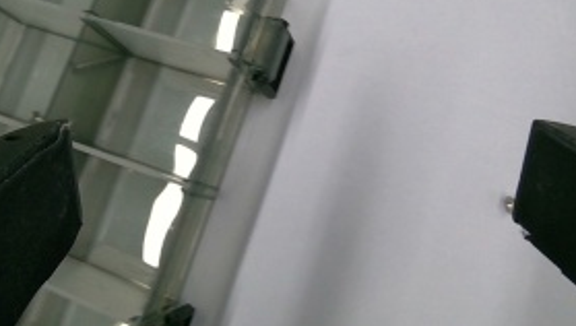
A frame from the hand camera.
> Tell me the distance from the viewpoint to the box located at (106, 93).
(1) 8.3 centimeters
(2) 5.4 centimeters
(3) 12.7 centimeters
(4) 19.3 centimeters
4
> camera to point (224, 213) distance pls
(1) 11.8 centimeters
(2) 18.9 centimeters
2
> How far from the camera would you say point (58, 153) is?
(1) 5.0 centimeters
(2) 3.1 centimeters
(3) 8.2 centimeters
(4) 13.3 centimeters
3
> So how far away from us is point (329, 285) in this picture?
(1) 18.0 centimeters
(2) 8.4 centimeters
1
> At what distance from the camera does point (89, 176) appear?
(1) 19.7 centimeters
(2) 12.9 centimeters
1
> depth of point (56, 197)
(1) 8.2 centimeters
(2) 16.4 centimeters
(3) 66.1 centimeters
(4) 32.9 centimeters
1
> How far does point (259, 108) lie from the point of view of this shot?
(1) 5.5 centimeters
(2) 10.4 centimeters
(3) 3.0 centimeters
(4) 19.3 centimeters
4
